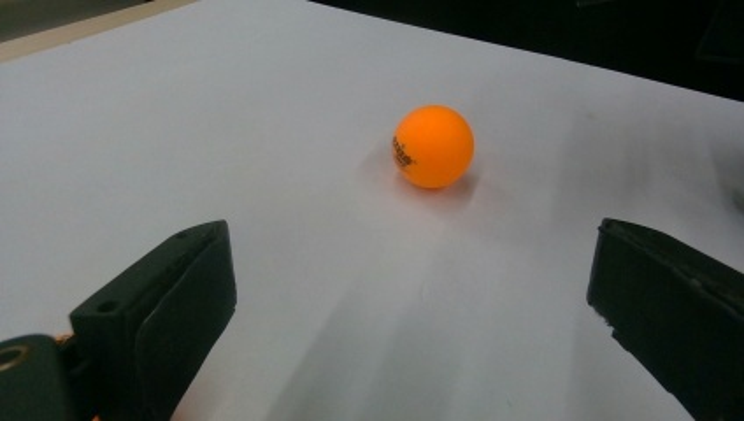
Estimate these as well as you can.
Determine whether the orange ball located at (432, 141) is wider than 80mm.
no
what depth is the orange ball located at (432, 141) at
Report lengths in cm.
approximately 17.3cm
